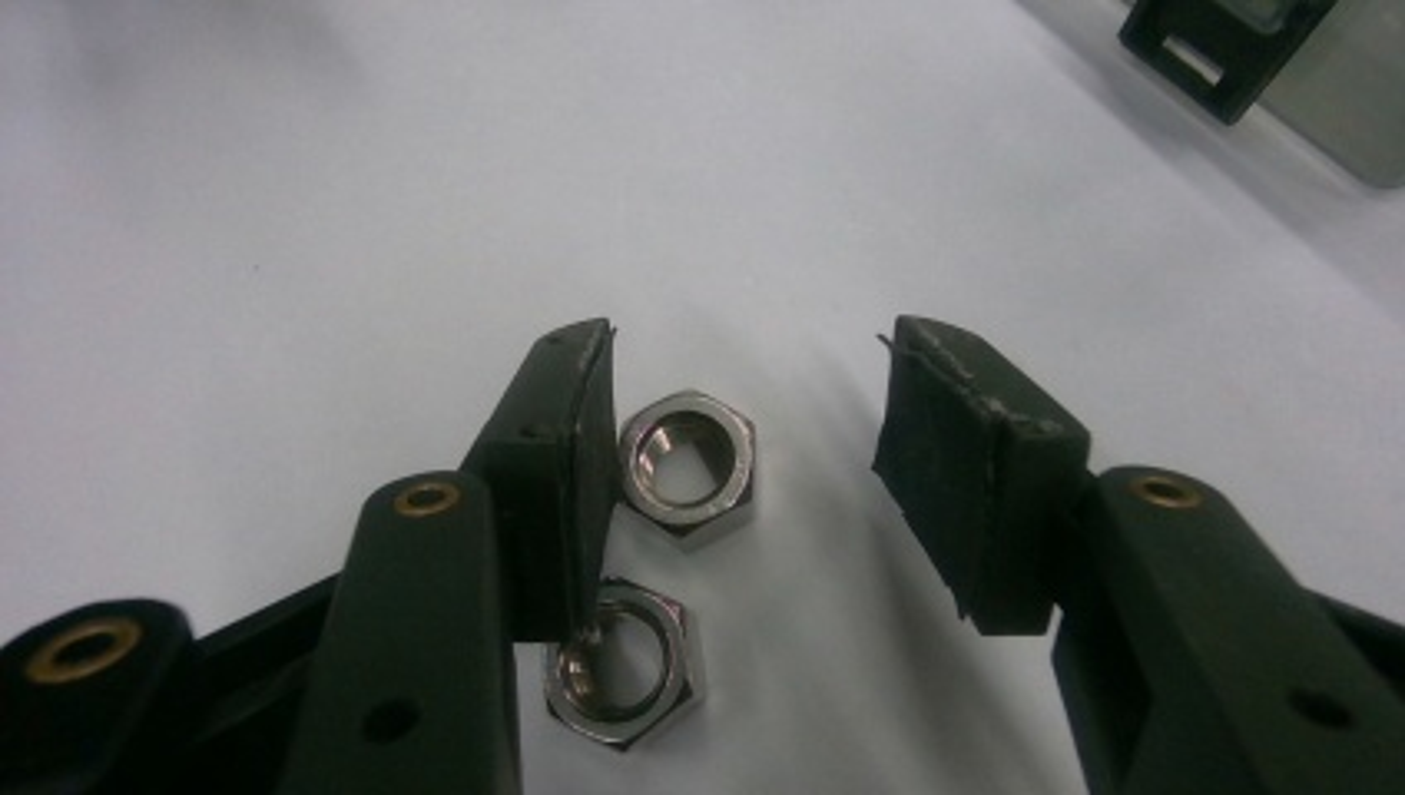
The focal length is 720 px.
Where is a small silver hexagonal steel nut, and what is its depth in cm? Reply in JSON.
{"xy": [690, 419], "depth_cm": 11.2}
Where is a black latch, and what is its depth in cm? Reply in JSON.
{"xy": [1217, 41], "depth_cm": 12.0}
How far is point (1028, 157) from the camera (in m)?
0.135
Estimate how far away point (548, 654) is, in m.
0.099
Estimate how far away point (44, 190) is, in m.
0.166
